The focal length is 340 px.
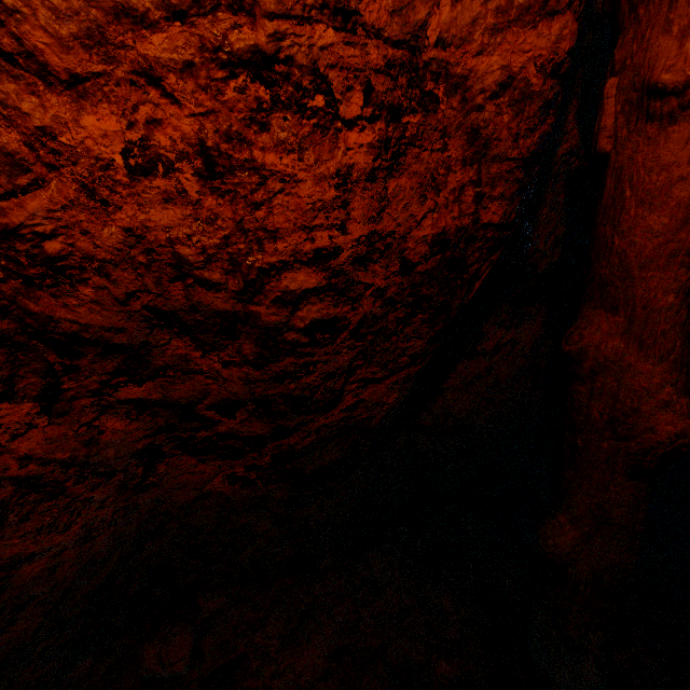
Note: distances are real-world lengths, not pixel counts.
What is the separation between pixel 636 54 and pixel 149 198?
62.0 inches

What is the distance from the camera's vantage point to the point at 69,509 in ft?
4.48

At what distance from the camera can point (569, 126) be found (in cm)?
174

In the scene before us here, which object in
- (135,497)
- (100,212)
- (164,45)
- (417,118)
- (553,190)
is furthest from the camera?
(553,190)

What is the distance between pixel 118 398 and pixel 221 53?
4.11ft

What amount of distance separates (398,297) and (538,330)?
1.35 metres

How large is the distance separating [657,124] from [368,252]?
93cm

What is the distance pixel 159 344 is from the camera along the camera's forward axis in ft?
4.40

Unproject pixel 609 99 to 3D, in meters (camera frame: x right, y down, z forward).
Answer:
(0.88, -0.81, 1.14)

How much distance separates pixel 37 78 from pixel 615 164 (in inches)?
68.2

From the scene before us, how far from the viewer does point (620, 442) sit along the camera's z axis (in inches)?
47.4

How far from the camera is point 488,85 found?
127cm

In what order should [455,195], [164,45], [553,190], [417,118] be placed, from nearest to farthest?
[164,45] → [417,118] → [455,195] → [553,190]

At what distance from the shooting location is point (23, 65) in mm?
918

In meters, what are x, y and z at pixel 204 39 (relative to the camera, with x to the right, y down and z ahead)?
(-0.39, -0.85, 0.96)

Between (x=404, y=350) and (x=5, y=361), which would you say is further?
(x=404, y=350)

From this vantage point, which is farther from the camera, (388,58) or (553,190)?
(553,190)

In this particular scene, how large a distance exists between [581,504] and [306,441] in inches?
46.1

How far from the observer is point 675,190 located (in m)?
1.00

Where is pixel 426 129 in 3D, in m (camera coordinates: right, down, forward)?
(0.30, -0.79, 1.27)

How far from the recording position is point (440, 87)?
1239 mm

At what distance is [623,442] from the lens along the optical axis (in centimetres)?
120

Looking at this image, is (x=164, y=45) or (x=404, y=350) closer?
(x=164, y=45)
